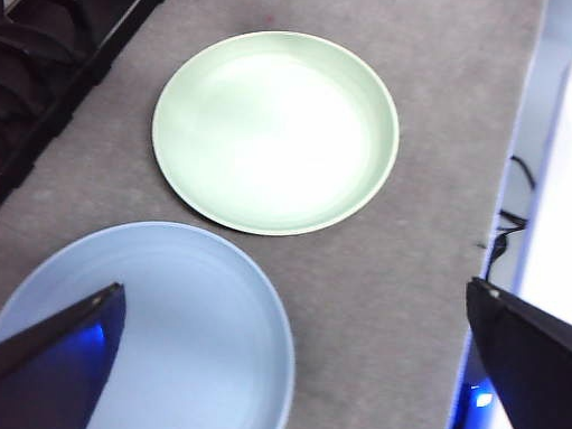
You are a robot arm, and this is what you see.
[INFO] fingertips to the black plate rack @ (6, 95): 15 inches
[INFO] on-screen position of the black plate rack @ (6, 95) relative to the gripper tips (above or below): above
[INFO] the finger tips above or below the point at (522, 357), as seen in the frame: above
